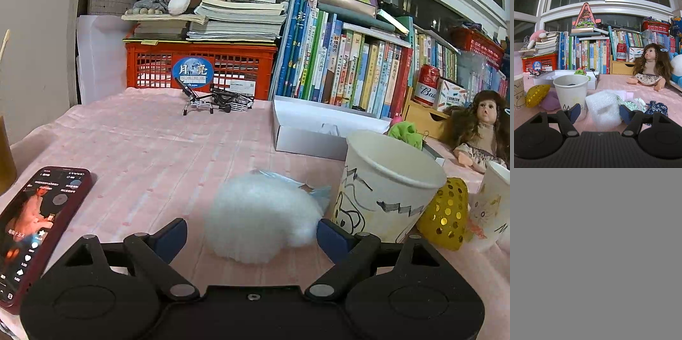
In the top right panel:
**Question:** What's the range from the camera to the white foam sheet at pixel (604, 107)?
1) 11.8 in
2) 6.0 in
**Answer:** 2

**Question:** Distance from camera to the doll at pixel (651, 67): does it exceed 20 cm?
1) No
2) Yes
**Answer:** 2

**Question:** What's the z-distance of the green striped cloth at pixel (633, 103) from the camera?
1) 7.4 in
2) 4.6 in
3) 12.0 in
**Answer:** 1

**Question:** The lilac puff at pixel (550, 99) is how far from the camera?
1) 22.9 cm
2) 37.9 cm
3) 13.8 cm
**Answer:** 1

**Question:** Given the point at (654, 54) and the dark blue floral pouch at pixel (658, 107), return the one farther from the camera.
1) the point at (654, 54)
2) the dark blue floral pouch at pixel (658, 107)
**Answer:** 1

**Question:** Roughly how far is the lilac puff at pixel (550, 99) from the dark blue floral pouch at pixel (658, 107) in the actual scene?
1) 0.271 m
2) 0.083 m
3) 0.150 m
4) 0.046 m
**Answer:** 1

